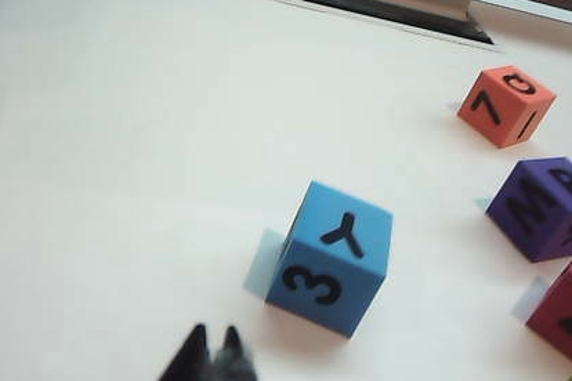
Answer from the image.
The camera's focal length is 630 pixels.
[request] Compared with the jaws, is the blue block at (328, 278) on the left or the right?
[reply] Right
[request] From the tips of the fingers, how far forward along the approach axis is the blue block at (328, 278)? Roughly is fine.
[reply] Around 171 mm
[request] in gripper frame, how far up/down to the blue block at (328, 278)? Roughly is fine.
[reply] Down 155 mm
